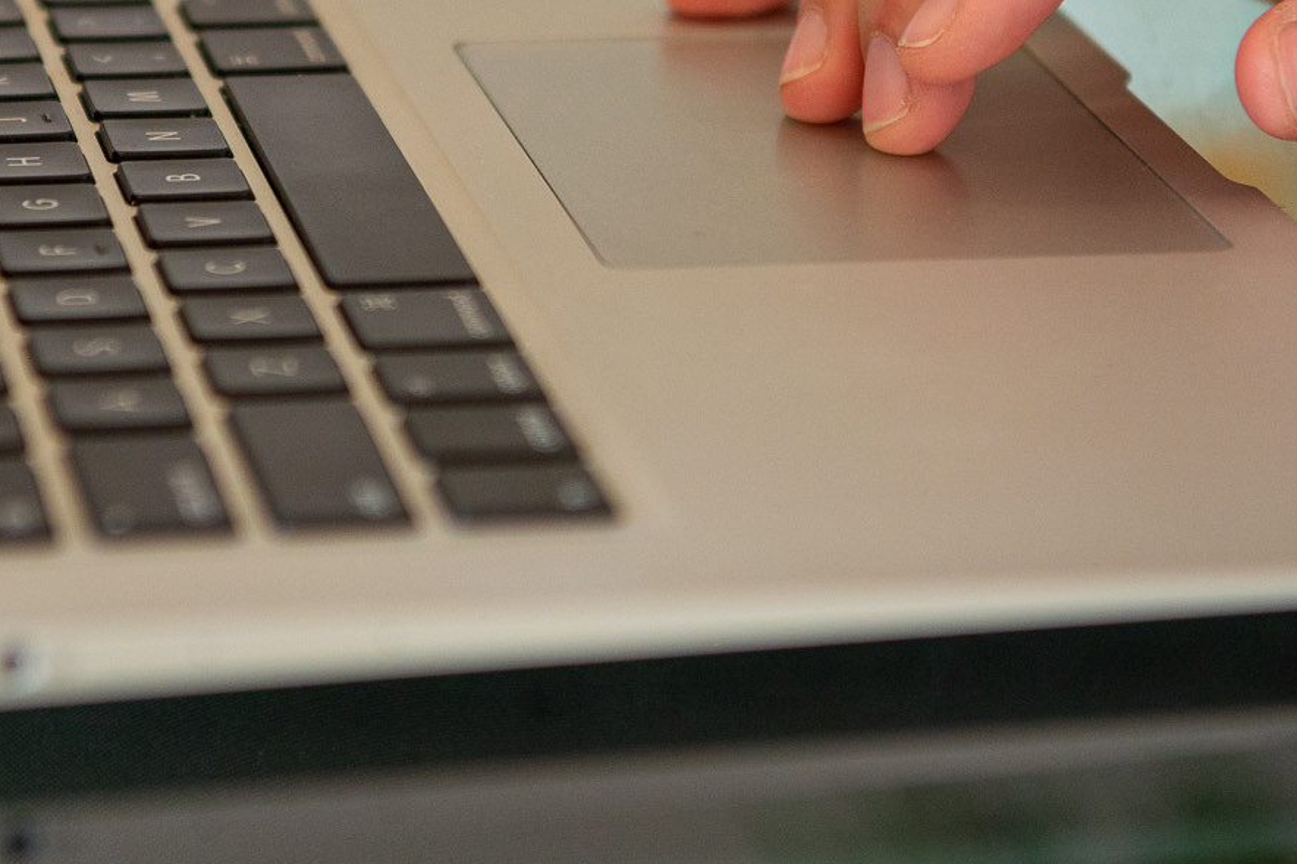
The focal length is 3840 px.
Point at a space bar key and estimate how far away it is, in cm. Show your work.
Location: (345, 182)
Endpoints: (256, 75), (427, 280)
Size in the image = √((427 − 256)² + (280 − 75)²) = 267 px
Physical size ≈ 3.4 cm
Depth = focal length × physical size ÷ size in the image = 3840 × 3.4 ÷ 267 = 48.9 cm
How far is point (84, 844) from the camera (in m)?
0.416
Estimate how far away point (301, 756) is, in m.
0.425
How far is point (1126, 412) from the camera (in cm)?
43.9
